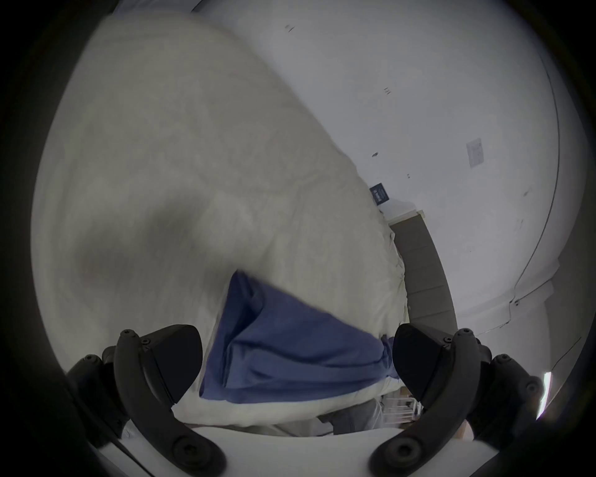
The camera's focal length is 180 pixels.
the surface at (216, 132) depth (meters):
0.194
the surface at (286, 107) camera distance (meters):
0.446
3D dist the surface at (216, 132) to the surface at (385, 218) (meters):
1.477
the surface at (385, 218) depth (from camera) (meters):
1.394
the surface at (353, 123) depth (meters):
0.882
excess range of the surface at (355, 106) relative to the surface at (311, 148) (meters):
0.331
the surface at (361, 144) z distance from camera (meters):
0.977
